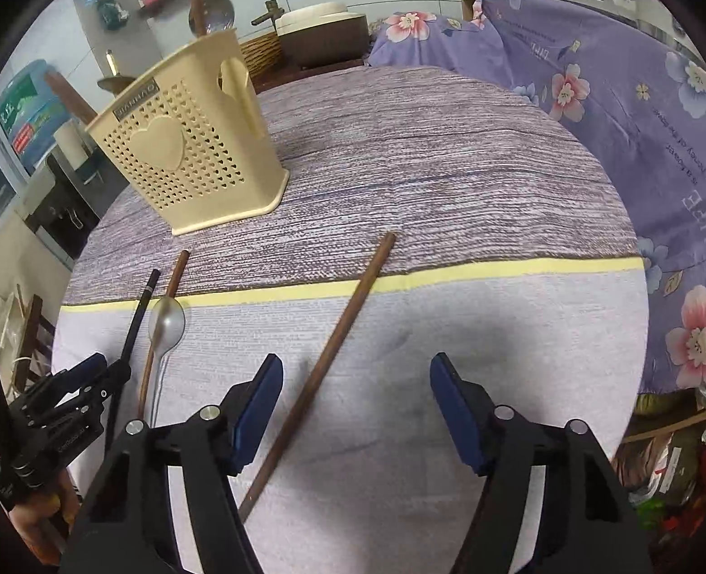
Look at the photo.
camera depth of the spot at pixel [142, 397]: 14.9 cm
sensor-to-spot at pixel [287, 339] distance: 15.6 cm
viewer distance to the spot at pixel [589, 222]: 14.9 cm
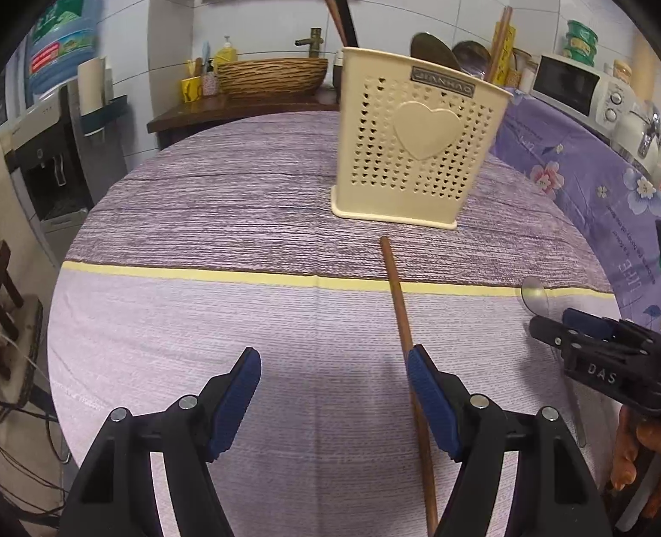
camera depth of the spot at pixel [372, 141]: 19.2 cm
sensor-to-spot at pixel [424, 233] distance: 24.3 cm
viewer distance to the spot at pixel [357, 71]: 14.8 cm
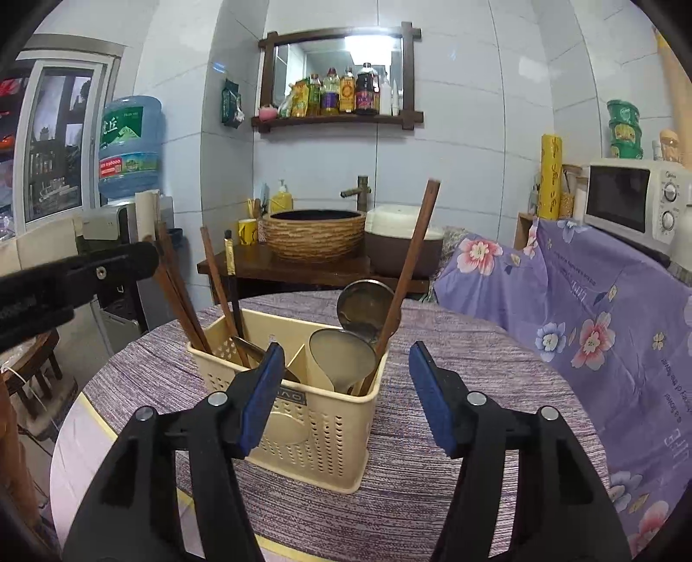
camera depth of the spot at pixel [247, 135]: 105.0 cm
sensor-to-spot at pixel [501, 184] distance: 101.6 cm
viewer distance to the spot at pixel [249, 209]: 117.8 cm
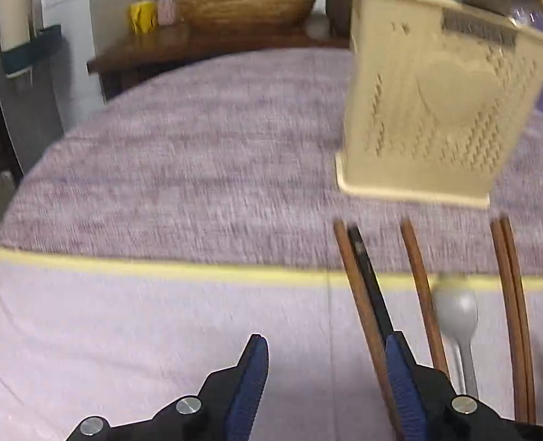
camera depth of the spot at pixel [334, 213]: 24.1 cm
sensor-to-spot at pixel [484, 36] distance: 15.4 cm
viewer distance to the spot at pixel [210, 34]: 75.7 cm
